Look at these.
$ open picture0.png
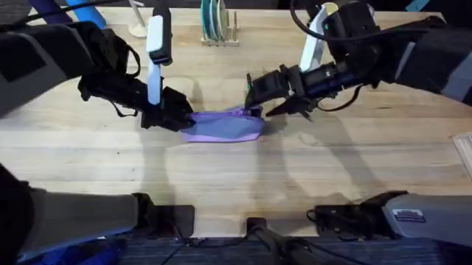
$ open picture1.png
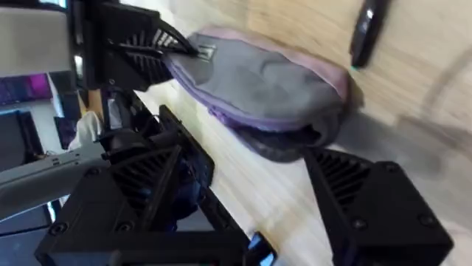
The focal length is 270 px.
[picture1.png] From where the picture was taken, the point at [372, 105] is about 0.230 m away.
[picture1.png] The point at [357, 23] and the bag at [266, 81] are 0.084 m apart.
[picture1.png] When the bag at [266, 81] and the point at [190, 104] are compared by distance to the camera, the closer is the bag at [266, 81].
